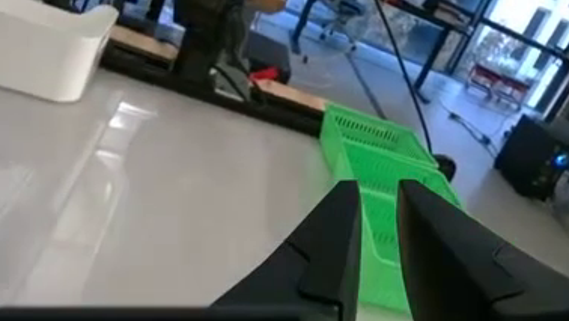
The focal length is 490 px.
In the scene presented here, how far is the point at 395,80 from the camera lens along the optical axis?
4452 millimetres

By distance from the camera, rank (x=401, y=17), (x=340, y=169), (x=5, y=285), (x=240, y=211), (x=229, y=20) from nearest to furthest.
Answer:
1. (x=5, y=285)
2. (x=240, y=211)
3. (x=340, y=169)
4. (x=229, y=20)
5. (x=401, y=17)

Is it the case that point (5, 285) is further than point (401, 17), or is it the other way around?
point (401, 17)

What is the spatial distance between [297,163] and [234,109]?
0.135 metres

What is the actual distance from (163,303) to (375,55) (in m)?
4.696

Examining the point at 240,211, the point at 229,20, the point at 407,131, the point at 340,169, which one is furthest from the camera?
the point at 407,131

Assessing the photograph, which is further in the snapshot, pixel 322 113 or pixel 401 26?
pixel 401 26

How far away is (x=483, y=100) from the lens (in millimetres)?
4633

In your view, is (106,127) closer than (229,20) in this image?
Yes

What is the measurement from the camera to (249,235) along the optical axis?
474mm

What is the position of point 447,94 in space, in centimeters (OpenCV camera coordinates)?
(164.9, -66.5, 474.2)

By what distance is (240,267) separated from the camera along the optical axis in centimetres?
43.3

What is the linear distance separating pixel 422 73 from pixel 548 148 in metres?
1.672

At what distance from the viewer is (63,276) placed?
361mm

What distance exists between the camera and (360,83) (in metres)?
3.967

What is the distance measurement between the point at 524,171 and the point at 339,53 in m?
2.081

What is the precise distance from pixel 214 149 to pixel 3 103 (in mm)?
215

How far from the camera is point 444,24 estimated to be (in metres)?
4.424

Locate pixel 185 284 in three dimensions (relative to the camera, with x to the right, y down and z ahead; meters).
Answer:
(-0.074, 0.094, 0.394)

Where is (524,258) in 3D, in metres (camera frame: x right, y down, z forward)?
(0.034, 0.014, 0.067)

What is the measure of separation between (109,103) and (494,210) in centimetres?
283.8

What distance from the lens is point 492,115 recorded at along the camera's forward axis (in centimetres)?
458.5

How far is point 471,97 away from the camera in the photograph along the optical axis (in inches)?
183.13
